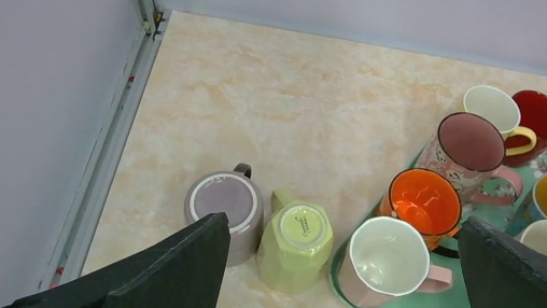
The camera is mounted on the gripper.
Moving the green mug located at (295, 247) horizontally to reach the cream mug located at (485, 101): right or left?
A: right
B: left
A: right
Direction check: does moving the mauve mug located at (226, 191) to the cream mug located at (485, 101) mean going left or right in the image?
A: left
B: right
B: right
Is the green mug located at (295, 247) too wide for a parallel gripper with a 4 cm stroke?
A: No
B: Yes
B: Yes
